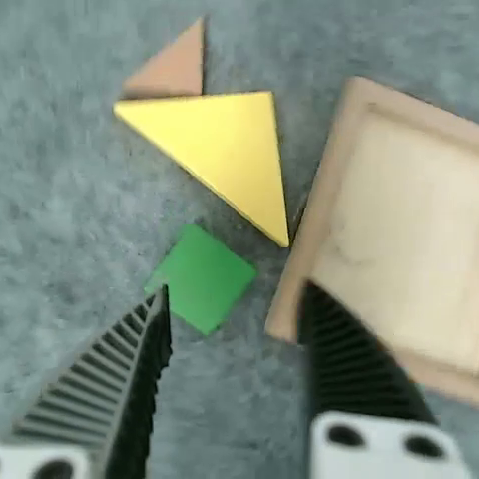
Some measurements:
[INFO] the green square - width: 3 cm
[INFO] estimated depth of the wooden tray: 19 cm
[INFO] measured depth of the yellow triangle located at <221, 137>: 19 cm
